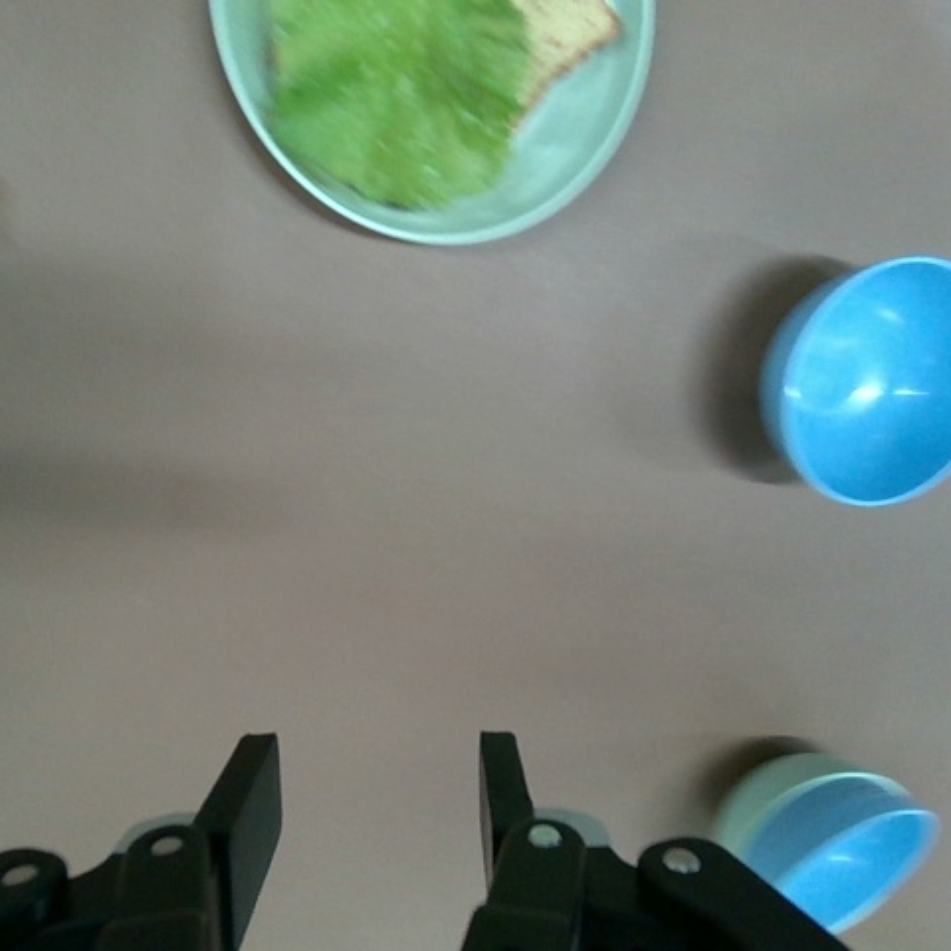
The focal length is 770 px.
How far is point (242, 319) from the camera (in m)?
0.380
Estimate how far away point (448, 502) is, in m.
0.431
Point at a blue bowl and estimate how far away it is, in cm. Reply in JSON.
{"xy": [846, 856], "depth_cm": 48.2}
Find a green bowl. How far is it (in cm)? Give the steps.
Position in the image: (759, 801)
Edges: (715, 825), (859, 768)
Size in pixels = sqrt((859 - 715)^2 + (825 - 768)^2) = 155 px
Real size: about 10.0 cm
Depth = focal length * real size / size in pixels = 770 * 10.0 / 155 = 49.7 cm
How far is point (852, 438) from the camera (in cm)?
45.4
